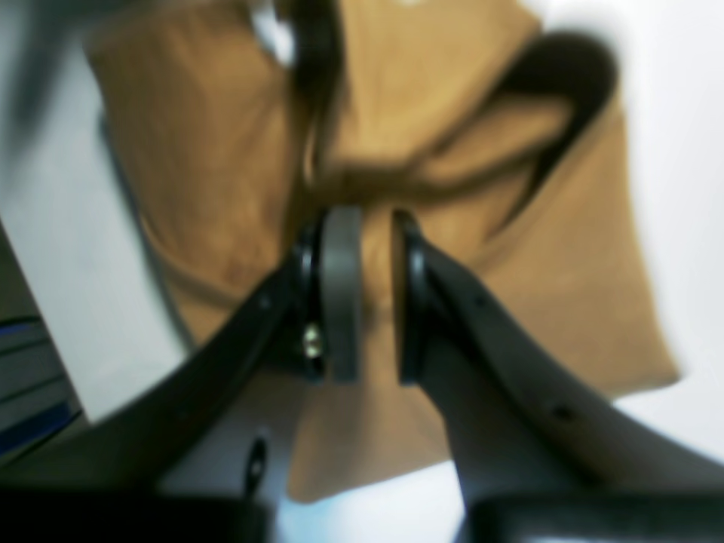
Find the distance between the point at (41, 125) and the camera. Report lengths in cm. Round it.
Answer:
19 cm
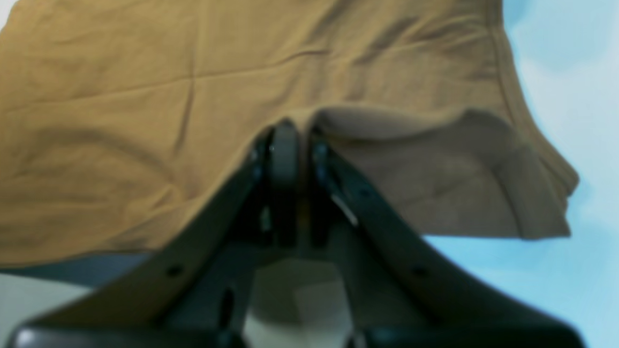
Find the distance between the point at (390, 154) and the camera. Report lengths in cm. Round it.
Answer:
16 cm
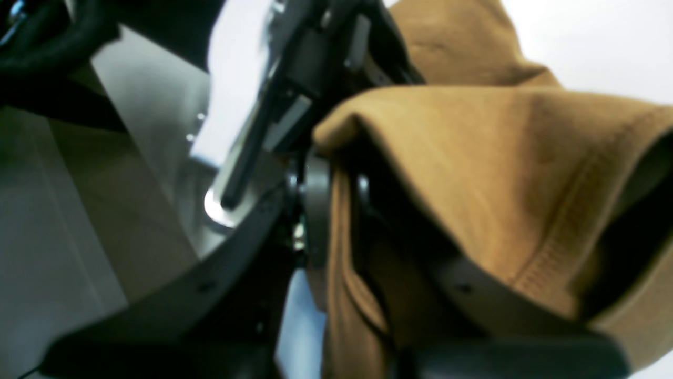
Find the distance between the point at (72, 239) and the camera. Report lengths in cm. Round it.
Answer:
126 cm
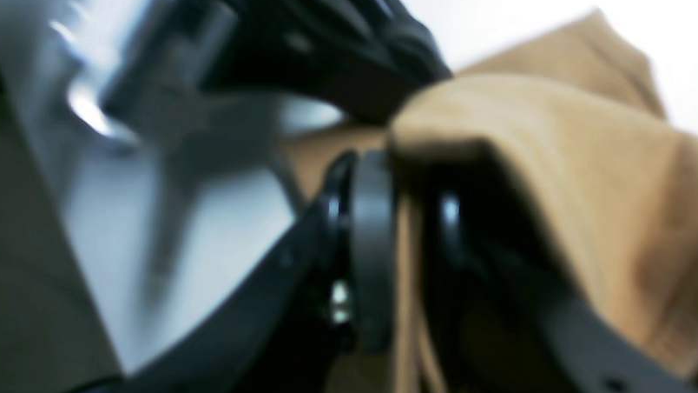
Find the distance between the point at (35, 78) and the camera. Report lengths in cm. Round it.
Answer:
25 cm
